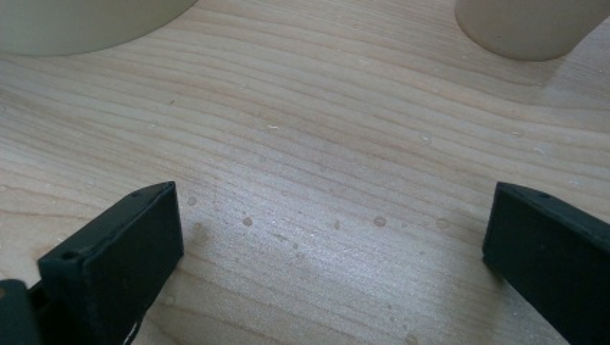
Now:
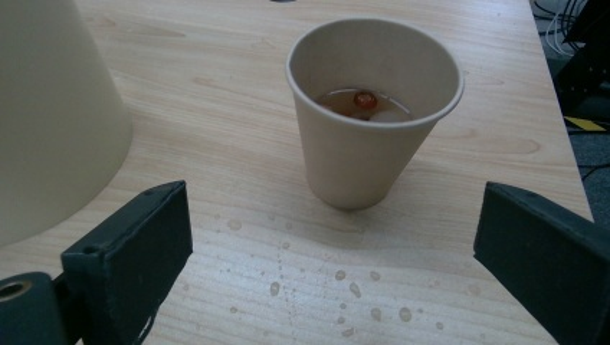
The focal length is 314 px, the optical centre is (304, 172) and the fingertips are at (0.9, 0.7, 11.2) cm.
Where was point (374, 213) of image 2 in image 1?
[558, 67]
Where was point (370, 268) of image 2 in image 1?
[559, 128]
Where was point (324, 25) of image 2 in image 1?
out of view
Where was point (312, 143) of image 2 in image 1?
out of view
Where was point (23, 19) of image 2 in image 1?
out of view
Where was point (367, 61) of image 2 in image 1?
out of view
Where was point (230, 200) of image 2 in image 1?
[354, 34]
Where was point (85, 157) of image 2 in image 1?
out of view
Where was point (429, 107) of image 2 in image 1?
out of view
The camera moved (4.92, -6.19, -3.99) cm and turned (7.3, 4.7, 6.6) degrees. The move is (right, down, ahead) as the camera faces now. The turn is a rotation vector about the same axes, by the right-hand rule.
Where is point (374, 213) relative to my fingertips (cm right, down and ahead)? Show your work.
Same point in image 1: (558, 67)
Lens distortion: small
Without the rotation = (558, 67) rotated by (-7.3, -4.7, -6.6) degrees = (500, 90)
Parallax in x = 500 − 374 = 126 px
Pixels from centre = 500 − 304 = 196 px
Depth = (focal length × move right − pixels from centre × move ahead) / parallax = (314 × 4.92 − 196 × (-3.99)) / 126 = (1544.88 − (-782.04)) / 126 = 2326.92 / 126 = 18.5 cm
Right of the camera = (x − centre x) × depth / focal length = (374 − 304) × 18.5 / 314 = 4.1 cm
Down from the camera = (y − centre y) × depth / focal length = (213 − 172) × 18.5 / 314 = 2.4 cm
From the fingertips = (right, down, depth) − fingertips = (4.1, 2.4, 18.5) − (0.9, 0.7, 11.2) = (3.2, 1.7, 7.3) cm
If I closed now, would that point be between the fingertips? no
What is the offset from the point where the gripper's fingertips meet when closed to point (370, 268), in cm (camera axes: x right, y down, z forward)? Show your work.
Same point in image 1: (559, 128)
Lens distortion: small
Without the rotation = (559, 128) rotated by (-7.3, -4.7, -6.6) degrees = (512, 144)
Parallax in x = 512 − 370 = 142 px
Pixels from centre = 512 − 304 = 208 px
Depth = (focal length × move right − pixels from centre × move ahead) / parallax = (314 × 4.92 − 208 × (-3.99)) / 142 = (1544.88 − (-829.92)) / 142 = 2374.8 / 142 = 16.7 cm
Right of the camera = (x − centre x) × depth / focal length = (370 − 304) × 16.7 / 314 = 3.5 cm
Down from the camera = (y − centre y) × depth / focal length = (268 − 172) × 16.7 / 314 = 5.1 cm
From the fingertips = (right, down, depth) − fingertips = (3.5, 5.1, 16.7) − (0.9, 0.7, 11.2) = (2.6, 4.4, 5.5) cm
If I closed now, would that point be between the fingertips? no
